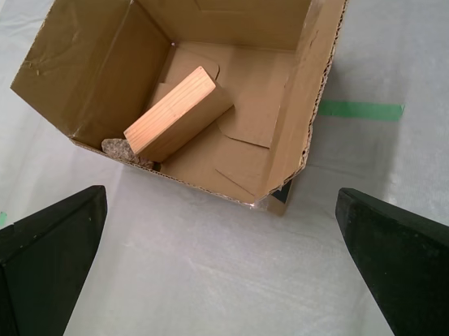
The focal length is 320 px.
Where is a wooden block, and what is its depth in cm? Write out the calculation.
Location: (197, 101)
Edge pixels: (135, 153), (217, 84)
Size in pixels = sqrt((217 - 135)^2 + (153 - 84)^2) = 107 px
Physical size: about 12.2 cm
Distance from the camera = focal length * physical size / size in pixels = 320 * 12.2 / 107 = 36.5 cm
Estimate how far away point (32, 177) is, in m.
0.518
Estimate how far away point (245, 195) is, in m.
0.356
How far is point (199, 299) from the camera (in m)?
0.344
